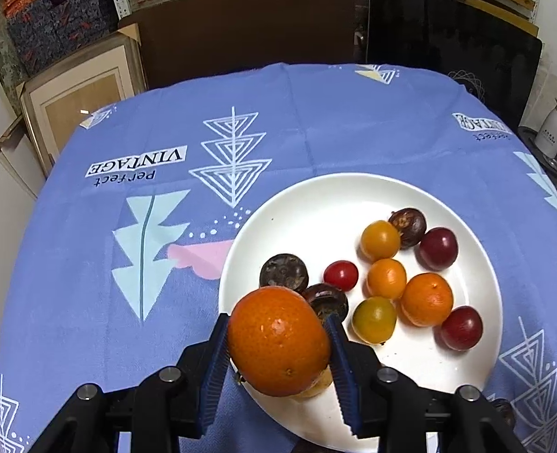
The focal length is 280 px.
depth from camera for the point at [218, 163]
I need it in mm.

Somewhere near 356 mm.

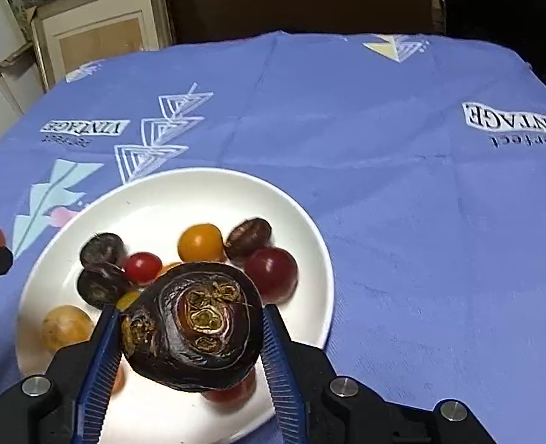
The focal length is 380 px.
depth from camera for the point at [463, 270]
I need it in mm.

Somewhere near 279 mm.

